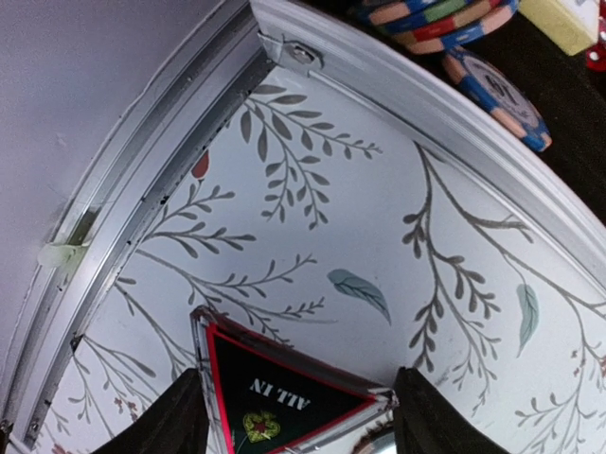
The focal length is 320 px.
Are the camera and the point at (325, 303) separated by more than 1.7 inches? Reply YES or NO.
YES
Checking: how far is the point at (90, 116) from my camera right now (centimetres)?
11.8 centimetres
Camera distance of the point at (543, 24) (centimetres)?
6.8 centimetres
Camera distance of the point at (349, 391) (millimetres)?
91 millimetres
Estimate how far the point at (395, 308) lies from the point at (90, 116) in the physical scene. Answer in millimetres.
146 millimetres
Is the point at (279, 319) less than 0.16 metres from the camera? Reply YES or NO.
YES
